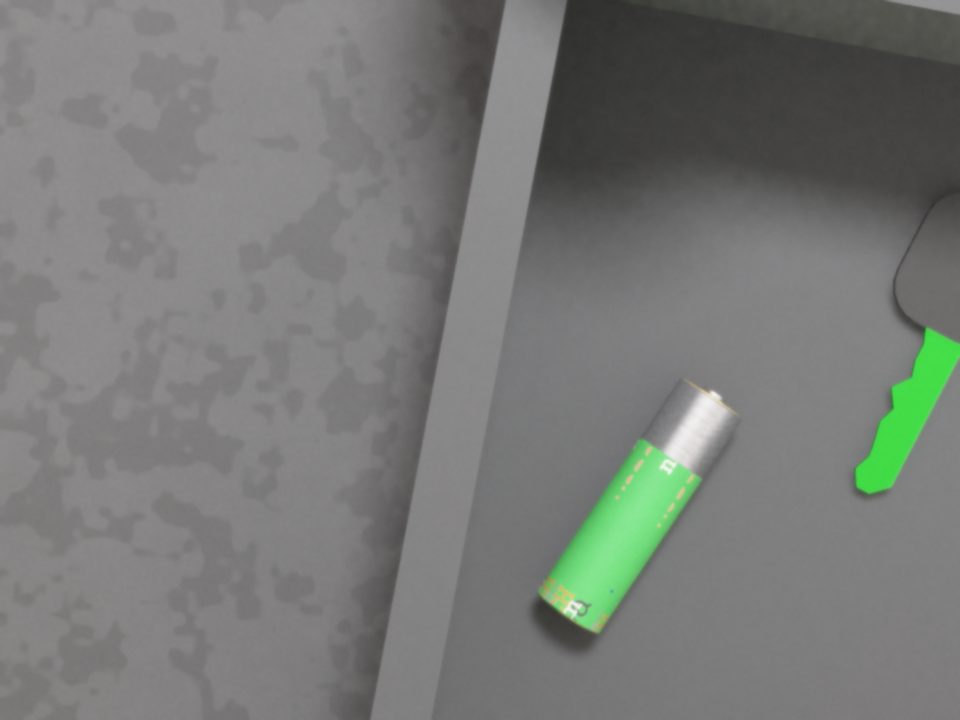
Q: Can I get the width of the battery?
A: Roughly 1.4 cm
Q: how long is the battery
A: Roughly 5.1 cm
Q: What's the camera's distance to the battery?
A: Roughly 56.0 cm
